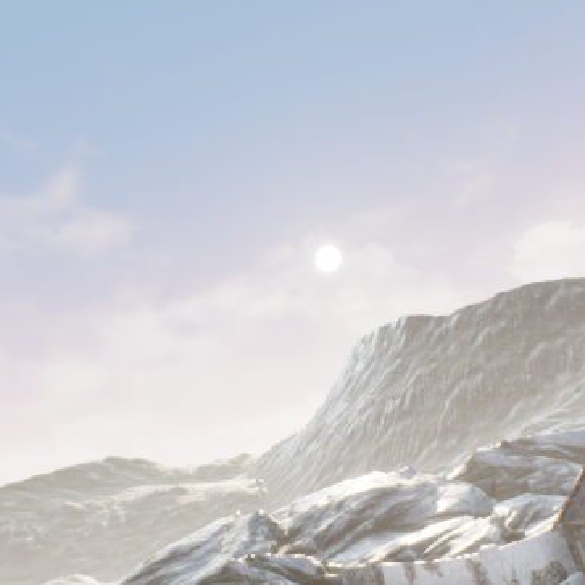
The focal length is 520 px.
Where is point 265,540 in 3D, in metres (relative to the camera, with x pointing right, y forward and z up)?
(-1.68, 31.08, -15.61)

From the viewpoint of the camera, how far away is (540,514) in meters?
32.2

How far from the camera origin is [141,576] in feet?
105

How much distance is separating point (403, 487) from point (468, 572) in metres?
17.3

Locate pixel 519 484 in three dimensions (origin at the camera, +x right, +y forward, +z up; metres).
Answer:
(17.32, 38.30, -14.87)

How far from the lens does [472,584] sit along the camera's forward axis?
2042 centimetres

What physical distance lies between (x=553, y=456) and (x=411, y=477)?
11.5 metres

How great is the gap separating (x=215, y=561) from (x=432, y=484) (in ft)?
57.5

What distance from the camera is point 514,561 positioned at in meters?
20.6

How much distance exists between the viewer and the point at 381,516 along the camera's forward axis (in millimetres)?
34131

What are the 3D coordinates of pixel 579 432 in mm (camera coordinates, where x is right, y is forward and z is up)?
(23823, 41991, -11941)

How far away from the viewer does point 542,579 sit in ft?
68.8

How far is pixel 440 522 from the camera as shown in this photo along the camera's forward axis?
3180cm

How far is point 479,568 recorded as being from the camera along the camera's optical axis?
20320mm

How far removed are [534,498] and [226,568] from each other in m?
21.8

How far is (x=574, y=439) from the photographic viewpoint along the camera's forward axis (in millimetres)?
41255

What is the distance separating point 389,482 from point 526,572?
1835 centimetres
